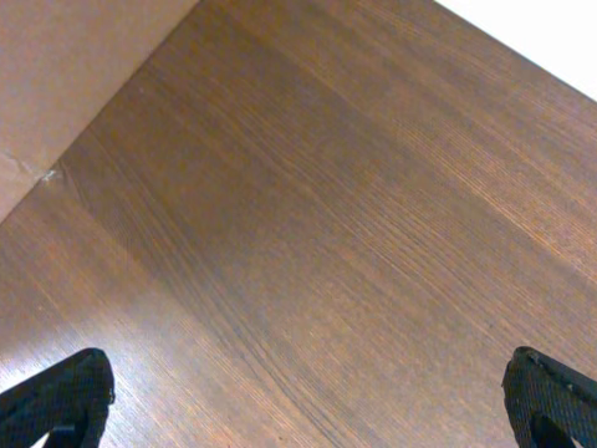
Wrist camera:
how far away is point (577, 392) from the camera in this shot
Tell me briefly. Somewhere near 6.9 cm.
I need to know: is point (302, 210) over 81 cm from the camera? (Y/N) N
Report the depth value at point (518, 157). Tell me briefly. Maybe 39.1 cm.
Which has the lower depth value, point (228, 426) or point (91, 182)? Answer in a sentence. Point (228, 426) is closer.
